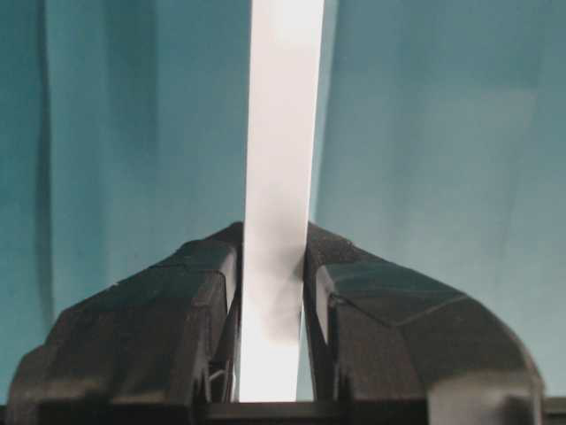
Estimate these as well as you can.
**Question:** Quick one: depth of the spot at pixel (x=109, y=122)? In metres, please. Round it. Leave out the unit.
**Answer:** 0.39

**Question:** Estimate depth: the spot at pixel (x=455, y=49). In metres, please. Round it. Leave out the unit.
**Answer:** 0.38

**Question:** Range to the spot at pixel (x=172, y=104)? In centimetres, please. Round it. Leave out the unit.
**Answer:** 39

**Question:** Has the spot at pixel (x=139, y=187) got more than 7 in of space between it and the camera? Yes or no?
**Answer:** Yes.

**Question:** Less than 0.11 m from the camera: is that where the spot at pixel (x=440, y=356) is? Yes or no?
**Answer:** Yes.

